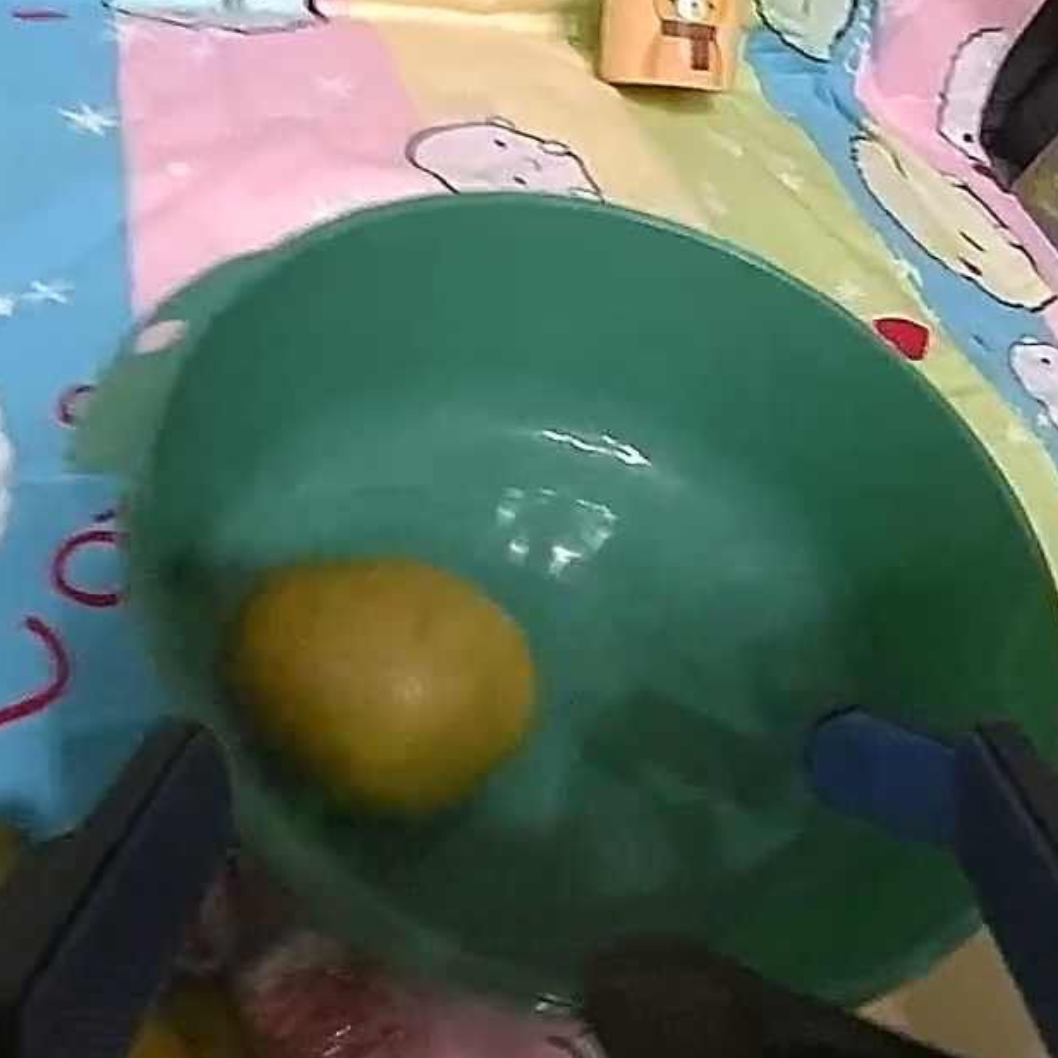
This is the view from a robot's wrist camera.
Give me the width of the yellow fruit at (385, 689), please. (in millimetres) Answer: 62 millimetres
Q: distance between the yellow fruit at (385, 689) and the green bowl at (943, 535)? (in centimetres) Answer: 15.4 centimetres
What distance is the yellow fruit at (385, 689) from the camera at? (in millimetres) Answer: 190 millimetres
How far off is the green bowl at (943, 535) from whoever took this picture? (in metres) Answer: 0.269 metres
